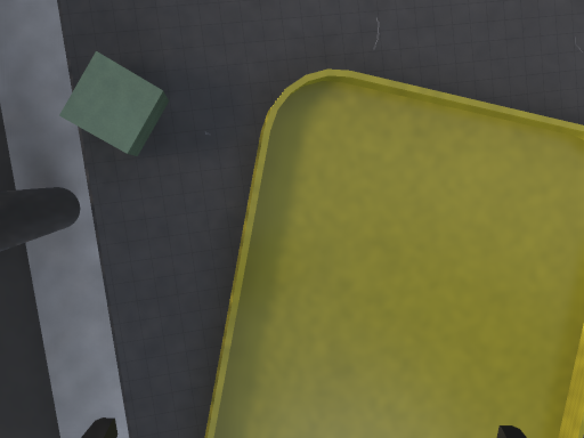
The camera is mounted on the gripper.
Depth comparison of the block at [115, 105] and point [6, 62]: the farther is point [6, 62].
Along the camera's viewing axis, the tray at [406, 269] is 0.291 m out.
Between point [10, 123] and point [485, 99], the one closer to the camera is point [485, 99].
